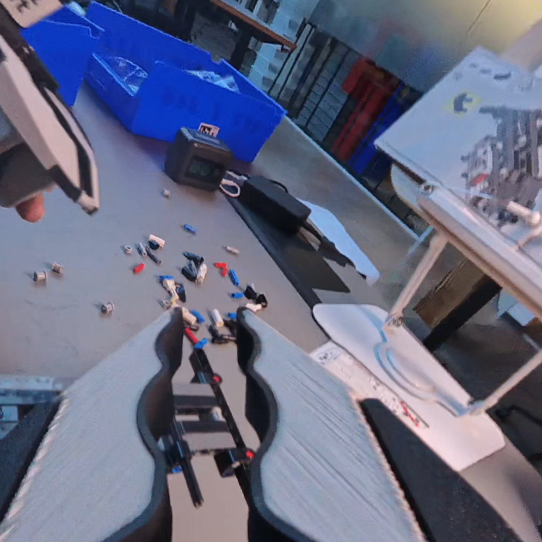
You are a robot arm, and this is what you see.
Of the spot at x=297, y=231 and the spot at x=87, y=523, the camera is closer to the spot at x=87, y=523.
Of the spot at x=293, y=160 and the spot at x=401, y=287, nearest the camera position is the spot at x=401, y=287.
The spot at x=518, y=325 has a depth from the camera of 3.8m.
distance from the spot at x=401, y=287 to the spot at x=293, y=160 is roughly 1.8m
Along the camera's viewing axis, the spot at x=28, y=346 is 0.3m out.
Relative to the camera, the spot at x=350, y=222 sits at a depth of 3.7m.
